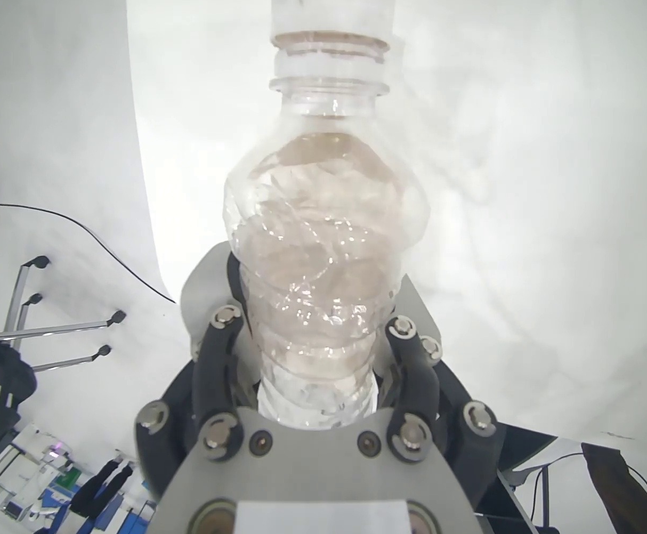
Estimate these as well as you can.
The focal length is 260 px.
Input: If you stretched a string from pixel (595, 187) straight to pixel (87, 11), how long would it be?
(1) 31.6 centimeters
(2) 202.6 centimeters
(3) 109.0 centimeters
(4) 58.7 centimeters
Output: 3
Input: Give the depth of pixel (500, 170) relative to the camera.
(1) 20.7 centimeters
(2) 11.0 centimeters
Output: 2
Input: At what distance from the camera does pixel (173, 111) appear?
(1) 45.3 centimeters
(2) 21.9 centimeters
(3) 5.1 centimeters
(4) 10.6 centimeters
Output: 4
